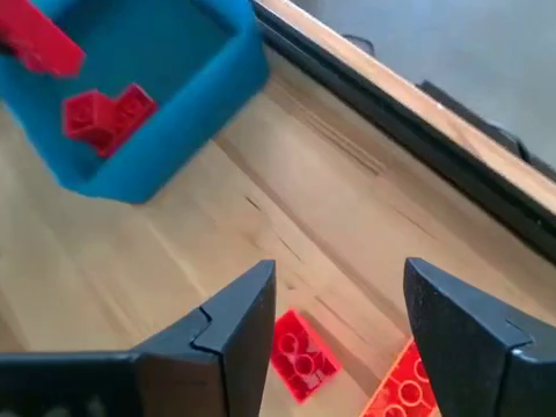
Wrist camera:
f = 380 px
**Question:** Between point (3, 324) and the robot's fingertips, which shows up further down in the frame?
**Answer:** Point (3, 324).

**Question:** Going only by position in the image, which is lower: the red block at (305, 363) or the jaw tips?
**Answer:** The red block at (305, 363).

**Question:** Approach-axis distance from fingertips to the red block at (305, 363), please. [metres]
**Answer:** 0.086 metres.

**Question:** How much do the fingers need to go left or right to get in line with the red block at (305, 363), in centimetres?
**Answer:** Left 1.2 centimetres.

